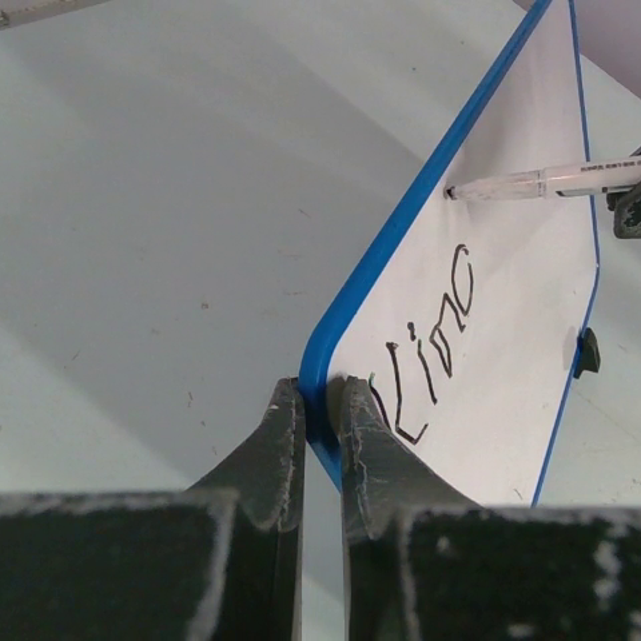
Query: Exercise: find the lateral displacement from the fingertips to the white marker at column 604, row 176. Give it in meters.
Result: 0.086 m to the right
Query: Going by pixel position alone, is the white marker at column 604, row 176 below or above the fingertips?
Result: above
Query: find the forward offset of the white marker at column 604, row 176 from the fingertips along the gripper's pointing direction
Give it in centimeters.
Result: about 6.8 cm
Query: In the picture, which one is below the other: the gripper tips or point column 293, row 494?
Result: point column 293, row 494
